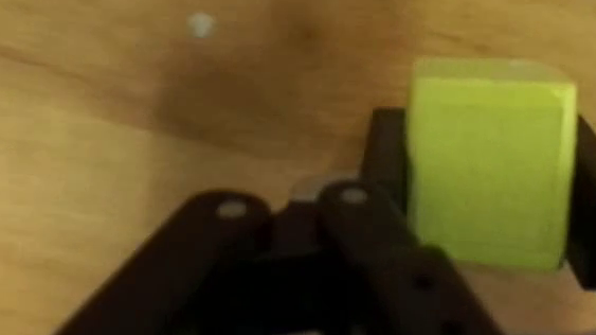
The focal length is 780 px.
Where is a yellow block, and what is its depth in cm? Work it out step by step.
Pixel: (491, 133)
Opposite edges: (410, 156), (573, 168)
Size in the image = √((573 − 410)² + (168 − 156)²) = 163 px
Real size ≈ 3.0 cm
Depth = focal length × real size / size in the image = 780 × 3.0 / 163 = 14.4 cm
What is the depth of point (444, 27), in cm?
20.1
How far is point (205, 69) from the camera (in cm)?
19.6
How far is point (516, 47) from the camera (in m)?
0.204
